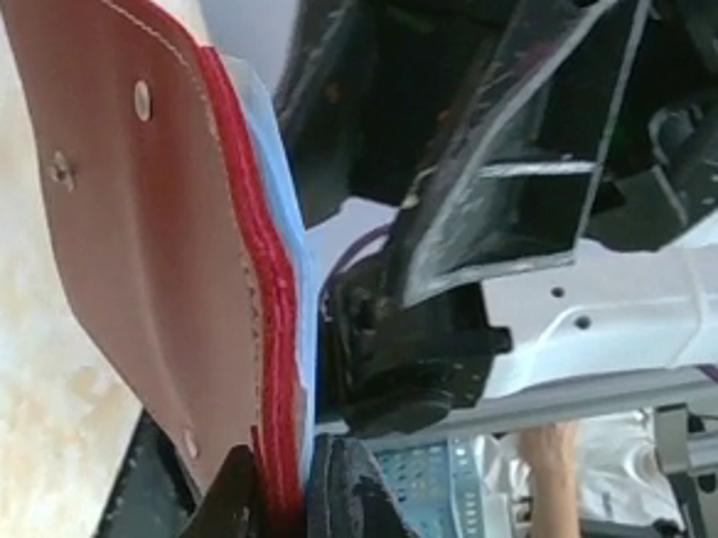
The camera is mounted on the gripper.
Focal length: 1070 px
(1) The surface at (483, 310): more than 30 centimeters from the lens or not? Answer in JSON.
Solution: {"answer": true}
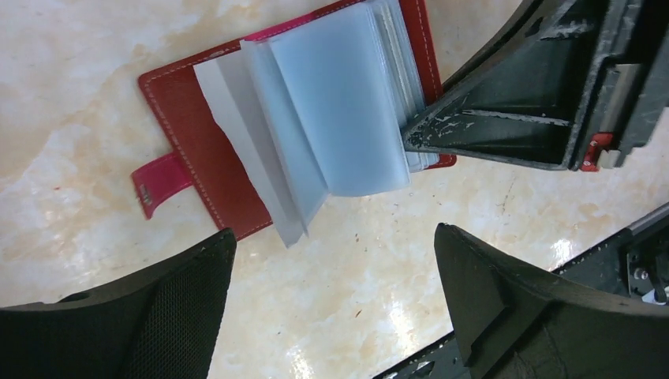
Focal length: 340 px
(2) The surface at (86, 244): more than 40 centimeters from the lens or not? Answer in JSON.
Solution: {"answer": false}
